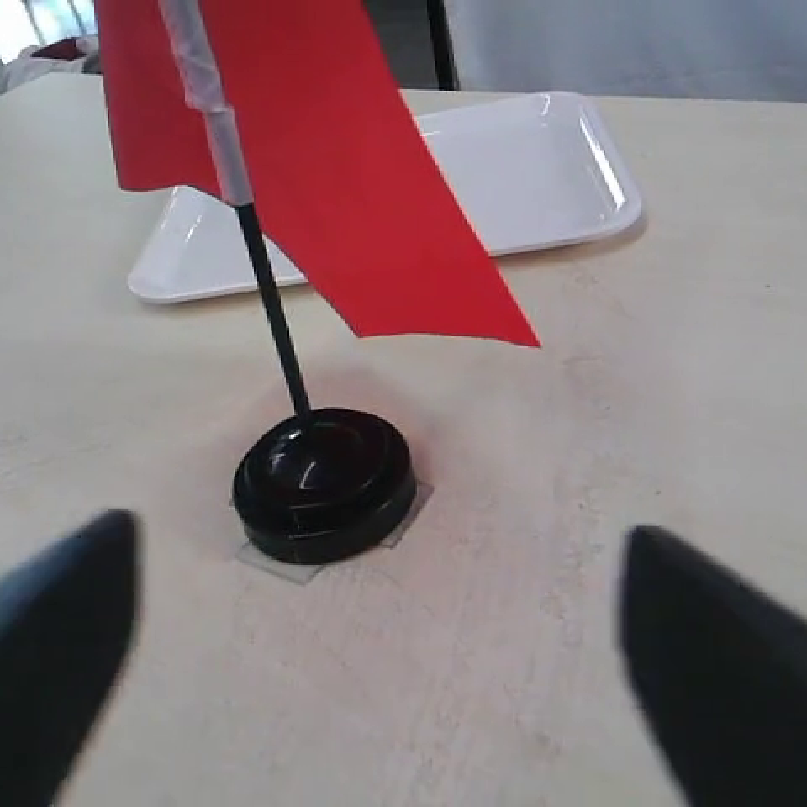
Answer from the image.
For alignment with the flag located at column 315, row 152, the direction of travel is left.
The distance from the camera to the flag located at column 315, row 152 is 23.9 centimeters.
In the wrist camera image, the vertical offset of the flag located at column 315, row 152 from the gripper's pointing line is 4.9 centimeters up.
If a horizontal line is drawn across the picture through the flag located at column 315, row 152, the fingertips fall below it.
